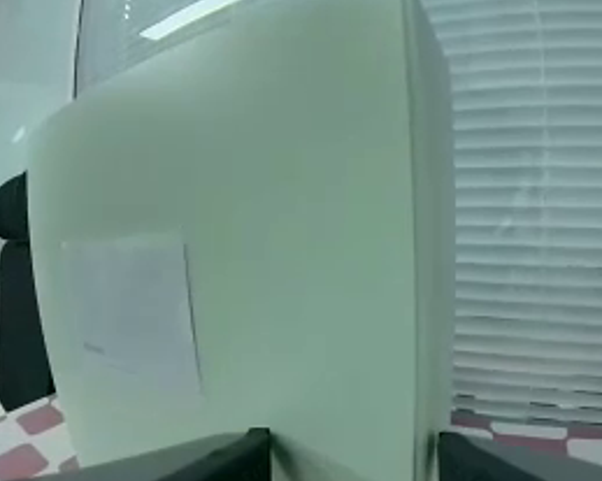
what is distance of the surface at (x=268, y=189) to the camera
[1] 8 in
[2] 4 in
2
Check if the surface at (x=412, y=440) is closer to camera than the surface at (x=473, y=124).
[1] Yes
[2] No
1
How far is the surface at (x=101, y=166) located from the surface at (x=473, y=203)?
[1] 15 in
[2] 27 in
1
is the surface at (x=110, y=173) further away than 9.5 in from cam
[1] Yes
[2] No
2
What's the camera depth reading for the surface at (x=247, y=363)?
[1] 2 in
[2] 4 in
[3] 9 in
2
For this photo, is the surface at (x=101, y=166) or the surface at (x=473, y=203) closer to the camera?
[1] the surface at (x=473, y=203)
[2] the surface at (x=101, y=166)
2
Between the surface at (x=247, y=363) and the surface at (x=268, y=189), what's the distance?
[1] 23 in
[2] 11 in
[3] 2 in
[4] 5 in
3
